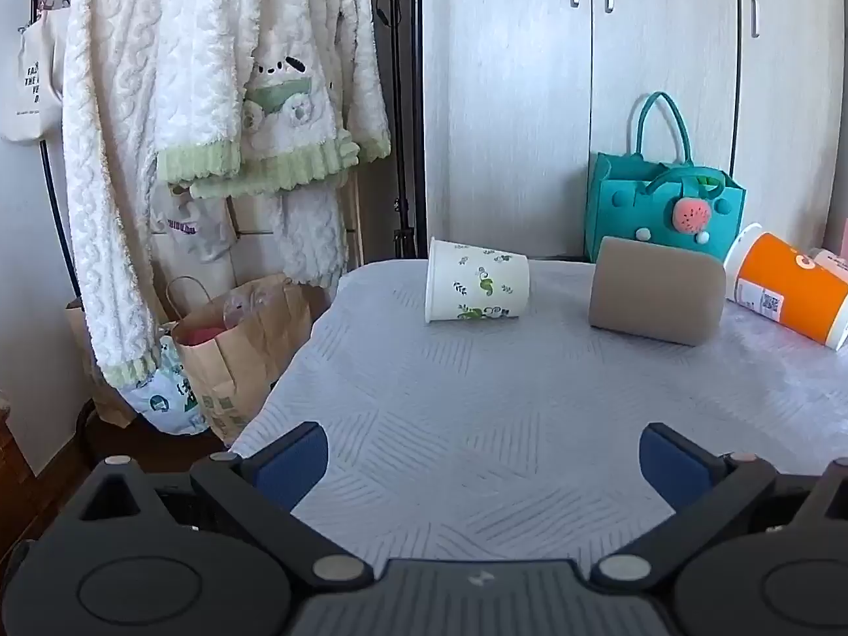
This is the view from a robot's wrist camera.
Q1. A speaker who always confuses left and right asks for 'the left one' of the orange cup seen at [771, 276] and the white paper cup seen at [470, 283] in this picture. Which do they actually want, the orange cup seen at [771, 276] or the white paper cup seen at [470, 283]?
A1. The orange cup

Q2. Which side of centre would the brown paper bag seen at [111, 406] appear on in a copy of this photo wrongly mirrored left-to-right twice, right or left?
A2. Left

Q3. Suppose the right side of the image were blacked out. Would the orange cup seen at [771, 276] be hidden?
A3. Yes

